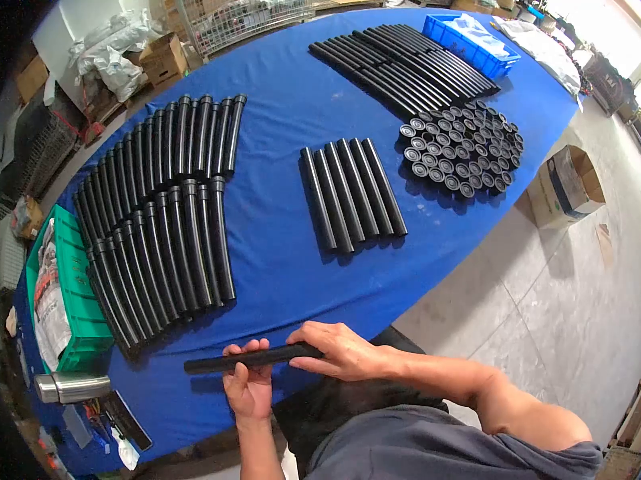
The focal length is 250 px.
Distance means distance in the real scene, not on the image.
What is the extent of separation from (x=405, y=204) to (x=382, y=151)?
132 mm

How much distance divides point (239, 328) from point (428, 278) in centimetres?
35.1

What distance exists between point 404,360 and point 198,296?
34.7 centimetres

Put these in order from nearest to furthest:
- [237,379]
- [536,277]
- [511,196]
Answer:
[237,379] → [511,196] → [536,277]

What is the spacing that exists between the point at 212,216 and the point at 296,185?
6.99 inches

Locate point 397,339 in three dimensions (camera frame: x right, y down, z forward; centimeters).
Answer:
(17.5, 23.2, 51.5)

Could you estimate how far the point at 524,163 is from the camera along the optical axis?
0.471m

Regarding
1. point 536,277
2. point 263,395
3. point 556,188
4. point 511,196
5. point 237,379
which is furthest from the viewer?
point 536,277

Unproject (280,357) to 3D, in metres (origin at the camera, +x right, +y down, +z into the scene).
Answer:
(-0.063, 0.172, 0.329)

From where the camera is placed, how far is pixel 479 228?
434 mm

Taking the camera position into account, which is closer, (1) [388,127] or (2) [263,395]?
(2) [263,395]

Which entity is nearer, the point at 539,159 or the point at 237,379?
the point at 237,379

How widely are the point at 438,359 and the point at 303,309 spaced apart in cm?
23.7

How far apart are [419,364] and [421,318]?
0.785m

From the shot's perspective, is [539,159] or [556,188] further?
[556,188]

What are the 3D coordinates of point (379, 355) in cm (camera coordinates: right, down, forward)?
(7.9, 16.2, 30.7)

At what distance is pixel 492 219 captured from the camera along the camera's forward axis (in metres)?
0.441

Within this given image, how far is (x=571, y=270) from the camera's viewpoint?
94.8cm

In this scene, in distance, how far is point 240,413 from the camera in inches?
11.82

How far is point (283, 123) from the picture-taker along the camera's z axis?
52.6 centimetres

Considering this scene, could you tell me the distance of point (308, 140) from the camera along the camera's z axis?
1.673 ft

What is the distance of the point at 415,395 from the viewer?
38.8 centimetres

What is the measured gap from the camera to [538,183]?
0.982 meters
